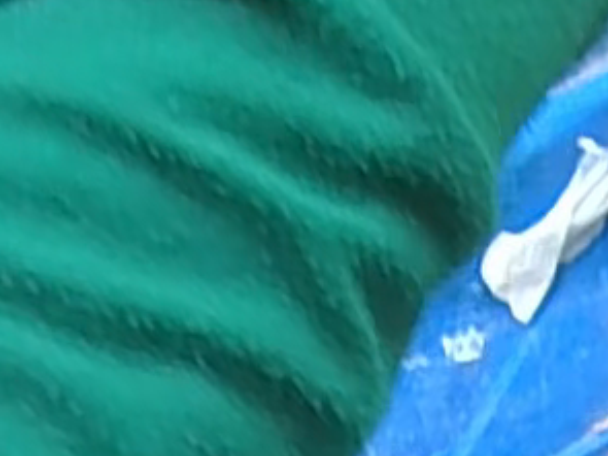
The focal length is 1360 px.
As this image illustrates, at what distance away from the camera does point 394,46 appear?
0.175 meters

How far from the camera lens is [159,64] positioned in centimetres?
16.9

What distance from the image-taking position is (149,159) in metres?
0.167

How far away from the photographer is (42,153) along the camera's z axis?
16.4 centimetres

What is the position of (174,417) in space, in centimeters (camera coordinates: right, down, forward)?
(-1.6, 2.3, 16.3)

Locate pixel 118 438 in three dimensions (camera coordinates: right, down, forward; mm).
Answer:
(-22, 24, 158)

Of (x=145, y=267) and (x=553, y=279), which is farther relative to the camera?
(x=553, y=279)

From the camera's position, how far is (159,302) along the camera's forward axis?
0.532 ft

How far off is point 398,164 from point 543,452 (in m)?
0.702

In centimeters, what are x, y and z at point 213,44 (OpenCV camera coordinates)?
(-1.1, -2.3, 17.2)

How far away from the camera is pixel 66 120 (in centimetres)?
16.5

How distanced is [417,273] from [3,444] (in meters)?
0.065

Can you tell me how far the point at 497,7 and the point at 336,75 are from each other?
27 mm

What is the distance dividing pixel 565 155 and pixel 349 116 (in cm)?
66.7

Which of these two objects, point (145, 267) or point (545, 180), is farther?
point (545, 180)

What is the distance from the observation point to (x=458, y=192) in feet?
0.616

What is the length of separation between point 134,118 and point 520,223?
27.28 inches

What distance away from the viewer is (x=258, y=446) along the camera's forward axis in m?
0.174

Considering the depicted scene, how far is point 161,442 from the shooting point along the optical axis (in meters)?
0.161
